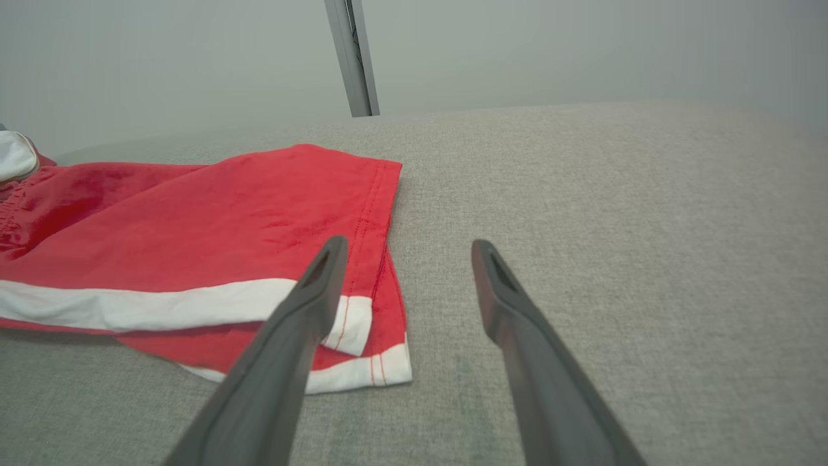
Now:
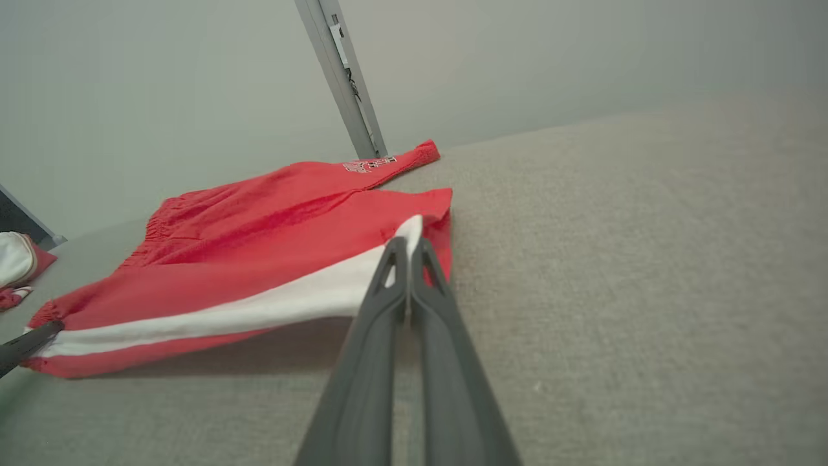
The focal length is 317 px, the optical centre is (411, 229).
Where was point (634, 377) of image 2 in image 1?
[551, 251]
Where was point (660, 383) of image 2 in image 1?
[567, 255]
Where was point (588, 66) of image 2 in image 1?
[570, 64]
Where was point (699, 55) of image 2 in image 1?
[664, 70]
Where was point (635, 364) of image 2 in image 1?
[553, 245]
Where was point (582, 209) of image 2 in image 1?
[538, 158]
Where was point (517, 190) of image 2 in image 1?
[492, 143]
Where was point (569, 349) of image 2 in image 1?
[511, 235]
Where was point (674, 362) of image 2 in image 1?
[578, 245]
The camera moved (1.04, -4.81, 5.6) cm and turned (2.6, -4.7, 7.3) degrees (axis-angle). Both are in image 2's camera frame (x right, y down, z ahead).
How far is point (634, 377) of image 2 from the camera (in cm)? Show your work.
Match in image 1: (551, 251)
Lens distortion: small
With the camera's turn undone = (551, 251) rotated by (-2.6, 4.7, -7.3) degrees = (586, 246)
Shift in y = 246 - 377 = -131 px
Pixels from centre = 246 - 229 = 17 px
Depth = (focal length × move down - pixels from centre × move ahead) / shift = (317 × (-4.81) - 17 × 5.6) / (-131) = (-1524.77 - 95.2) / (-131) = -1619.97 / (-131) = 12.4 cm
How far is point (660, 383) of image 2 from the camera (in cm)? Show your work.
Match in image 1: (567, 255)
Lens distortion: too large to triangulate
Estimated depth ≈ 11.6 cm
